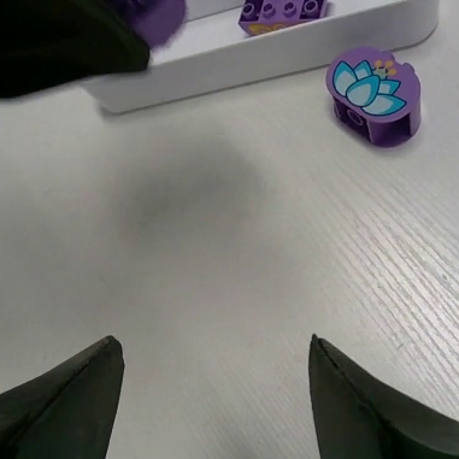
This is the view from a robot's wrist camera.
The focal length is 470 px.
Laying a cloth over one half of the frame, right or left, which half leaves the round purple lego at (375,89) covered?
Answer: right
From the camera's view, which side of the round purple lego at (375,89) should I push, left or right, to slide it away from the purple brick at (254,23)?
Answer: left
